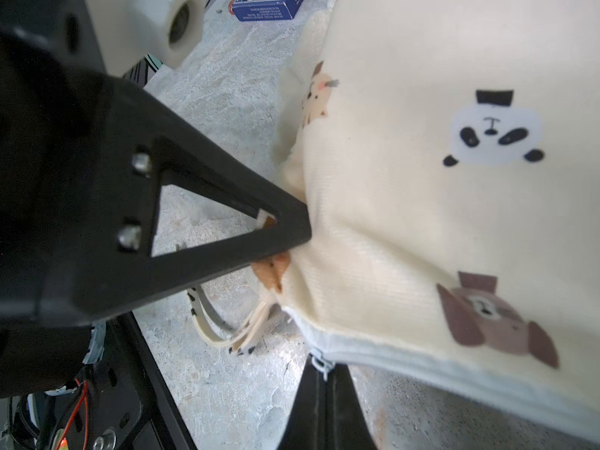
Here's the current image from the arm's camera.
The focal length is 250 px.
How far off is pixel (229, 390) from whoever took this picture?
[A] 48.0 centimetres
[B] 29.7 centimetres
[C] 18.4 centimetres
C
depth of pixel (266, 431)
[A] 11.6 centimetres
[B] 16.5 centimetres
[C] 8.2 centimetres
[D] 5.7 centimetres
B
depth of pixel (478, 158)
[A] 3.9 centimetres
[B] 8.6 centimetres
B
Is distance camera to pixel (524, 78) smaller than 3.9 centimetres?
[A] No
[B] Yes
A
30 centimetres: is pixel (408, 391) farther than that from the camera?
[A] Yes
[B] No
B
